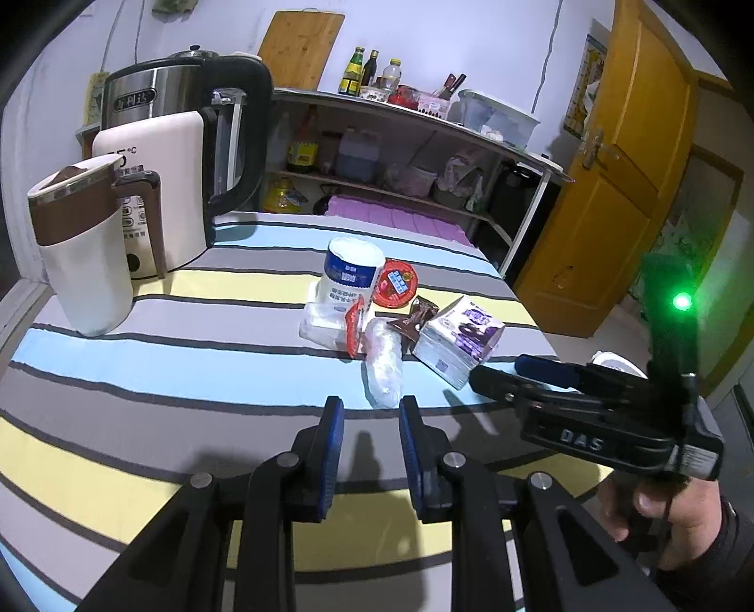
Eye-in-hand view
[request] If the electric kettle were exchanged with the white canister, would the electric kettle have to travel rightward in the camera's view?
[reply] Yes
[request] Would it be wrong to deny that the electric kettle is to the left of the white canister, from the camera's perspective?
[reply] Yes
